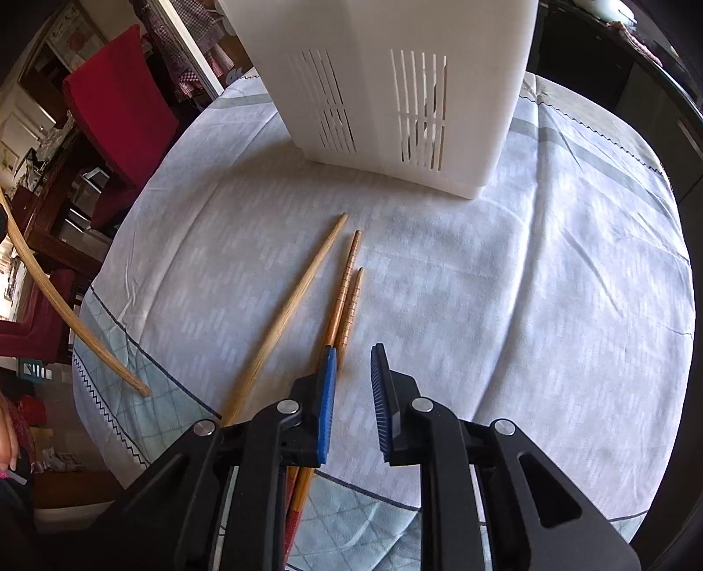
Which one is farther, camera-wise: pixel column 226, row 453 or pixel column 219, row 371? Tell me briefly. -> Pixel column 219, row 371 is farther.
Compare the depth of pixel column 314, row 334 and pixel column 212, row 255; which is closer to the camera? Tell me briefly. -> It looks like pixel column 314, row 334 is nearer.
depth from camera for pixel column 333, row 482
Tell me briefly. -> Approximately 0.118m.
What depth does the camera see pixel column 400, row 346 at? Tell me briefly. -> About 0.135m.
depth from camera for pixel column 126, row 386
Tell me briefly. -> Around 0.160m.
